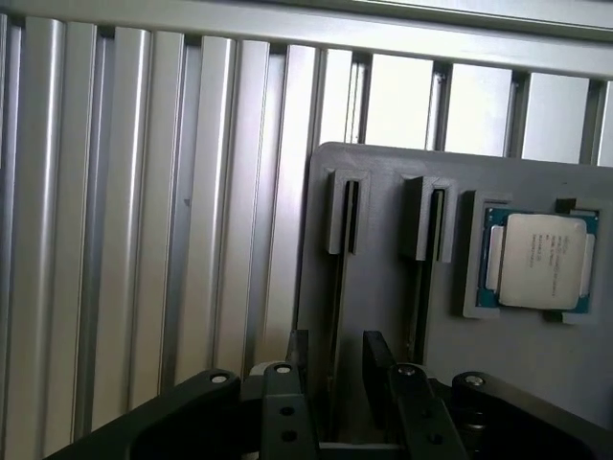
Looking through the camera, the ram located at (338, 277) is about 16.7 cm away.
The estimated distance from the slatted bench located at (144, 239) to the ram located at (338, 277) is 9.5 cm.
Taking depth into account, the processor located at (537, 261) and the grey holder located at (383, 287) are 6.9 cm apart.
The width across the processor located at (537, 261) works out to 5.1 cm.
